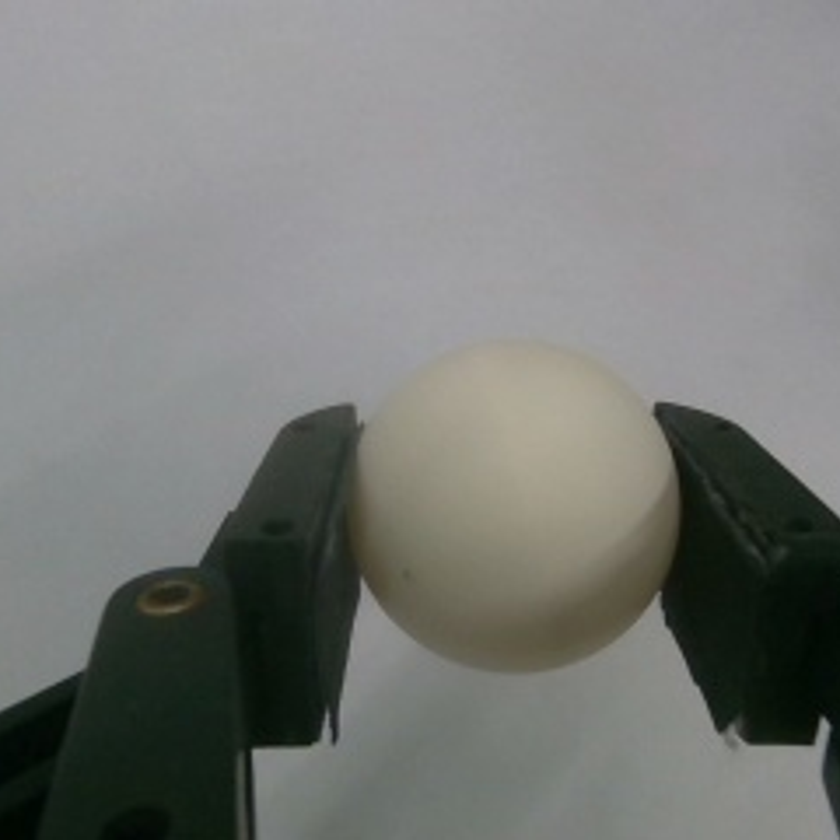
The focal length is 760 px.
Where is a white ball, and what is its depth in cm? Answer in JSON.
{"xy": [516, 477], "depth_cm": 7.2}
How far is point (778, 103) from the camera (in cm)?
35.0
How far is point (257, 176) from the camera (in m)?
0.242
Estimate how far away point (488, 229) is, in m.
0.256
